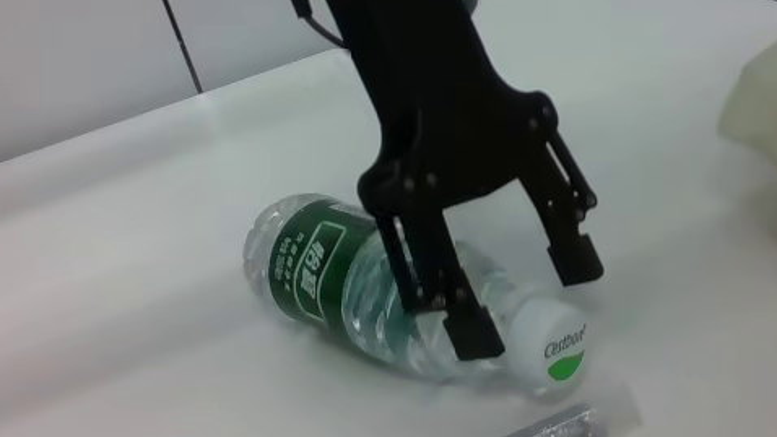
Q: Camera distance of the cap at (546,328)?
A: Somewhere near 361 millimetres.
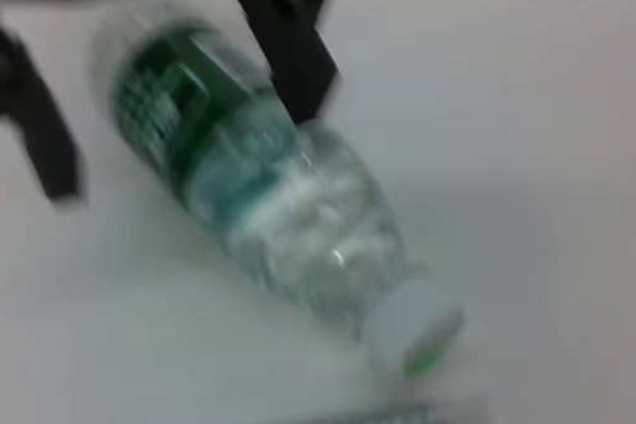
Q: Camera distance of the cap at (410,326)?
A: Somewhere near 230 millimetres.
